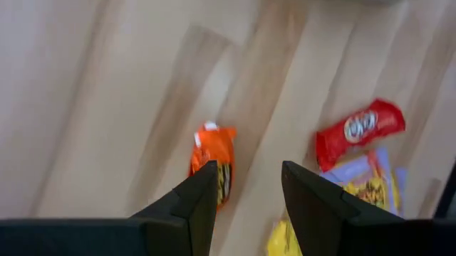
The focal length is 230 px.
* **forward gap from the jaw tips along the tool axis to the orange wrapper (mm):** 59
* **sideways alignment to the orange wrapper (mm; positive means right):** -21
